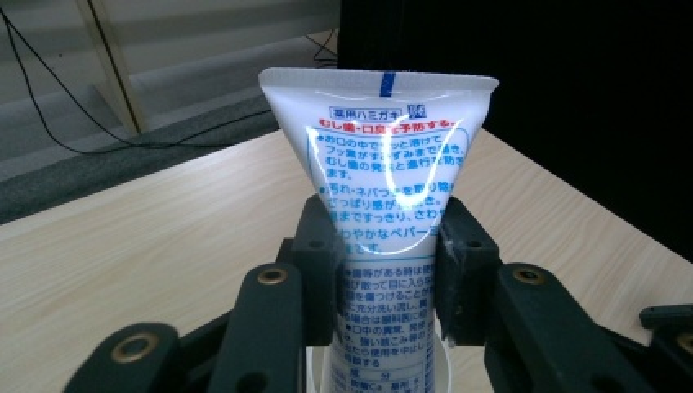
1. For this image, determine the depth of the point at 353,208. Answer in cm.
approx. 8.5 centimetres
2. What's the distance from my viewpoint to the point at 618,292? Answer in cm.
approx. 35.0 centimetres
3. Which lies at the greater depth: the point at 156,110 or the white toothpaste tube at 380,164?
the point at 156,110
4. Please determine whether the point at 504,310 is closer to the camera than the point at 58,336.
yes
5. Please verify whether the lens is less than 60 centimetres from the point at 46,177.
no
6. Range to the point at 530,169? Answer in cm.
approx. 47.1 centimetres
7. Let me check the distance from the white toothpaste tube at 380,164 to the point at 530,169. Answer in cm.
approx. 45.4 centimetres
